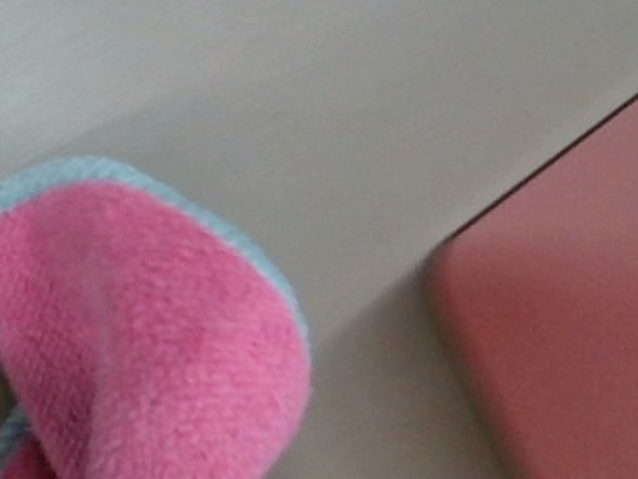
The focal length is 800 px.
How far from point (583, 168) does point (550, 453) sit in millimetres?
76

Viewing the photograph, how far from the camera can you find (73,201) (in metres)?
0.15

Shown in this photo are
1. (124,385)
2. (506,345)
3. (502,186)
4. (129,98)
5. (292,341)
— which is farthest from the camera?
(502,186)

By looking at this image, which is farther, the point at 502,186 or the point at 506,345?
the point at 502,186

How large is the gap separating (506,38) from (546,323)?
0.279 ft

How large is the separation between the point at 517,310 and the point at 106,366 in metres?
0.11

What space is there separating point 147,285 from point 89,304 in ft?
0.05

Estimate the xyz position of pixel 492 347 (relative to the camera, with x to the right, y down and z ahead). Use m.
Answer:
(0.043, 0.028, 0.212)

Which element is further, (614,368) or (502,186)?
(502,186)

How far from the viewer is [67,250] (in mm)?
145

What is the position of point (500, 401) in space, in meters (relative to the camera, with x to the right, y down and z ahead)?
(0.047, 0.043, 0.221)

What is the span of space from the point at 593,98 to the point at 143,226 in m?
0.16

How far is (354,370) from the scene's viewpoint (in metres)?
0.21

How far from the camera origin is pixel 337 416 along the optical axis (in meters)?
0.21

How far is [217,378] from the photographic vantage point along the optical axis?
0.12 m

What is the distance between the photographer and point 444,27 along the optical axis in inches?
8.68

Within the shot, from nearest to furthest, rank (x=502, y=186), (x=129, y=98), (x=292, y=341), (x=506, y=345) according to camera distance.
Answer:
(x=292, y=341)
(x=129, y=98)
(x=506, y=345)
(x=502, y=186)

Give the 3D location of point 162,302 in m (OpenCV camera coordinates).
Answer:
(-0.025, 0.010, 0.125)

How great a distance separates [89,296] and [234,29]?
8.2 cm

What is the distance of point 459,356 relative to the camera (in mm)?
226

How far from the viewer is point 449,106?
222 mm

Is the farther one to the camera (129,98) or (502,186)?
(502,186)

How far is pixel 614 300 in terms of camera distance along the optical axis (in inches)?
6.63
